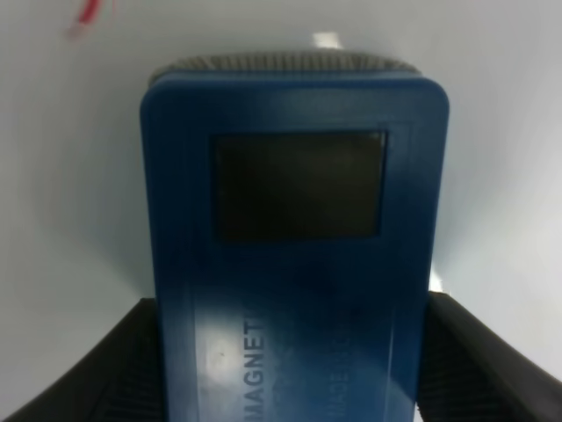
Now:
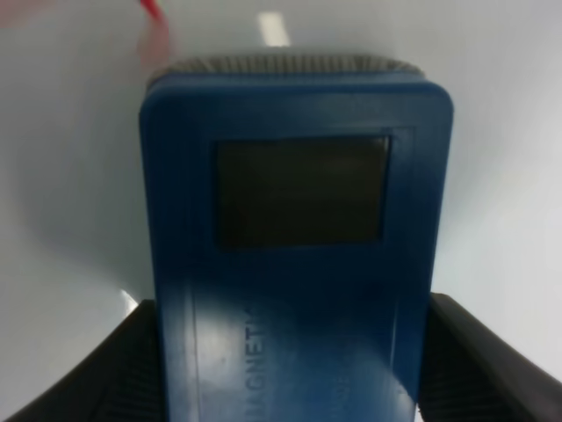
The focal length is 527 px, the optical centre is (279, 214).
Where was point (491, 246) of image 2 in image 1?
[479, 219]
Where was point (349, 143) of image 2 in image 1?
moved
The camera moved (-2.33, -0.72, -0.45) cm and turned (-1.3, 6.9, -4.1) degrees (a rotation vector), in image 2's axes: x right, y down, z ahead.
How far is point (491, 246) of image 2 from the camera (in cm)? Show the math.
Same point in image 1: (479, 219)
Lens distortion: small
Corrected for the turn = (479, 219) rotated by (1.3, -6.9, 4.1) degrees = (409, 219)
Disparity in x = 409 - 491 = -82 px
Pixels from centre = 409 - 279 = 130 px
Depth = (focal length · move right - pixels from centre · move ahead) / disparity = (527 · (-2.33) - 130 · (-0.45)) / (-82) = (-1227.91 - (-58.5)) / (-82) = -1169.41 / (-82) = 14.3 cm
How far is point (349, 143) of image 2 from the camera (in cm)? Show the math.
Same point in image 1: it moved, so can't triangulate
Depth ≈ 8.9 cm
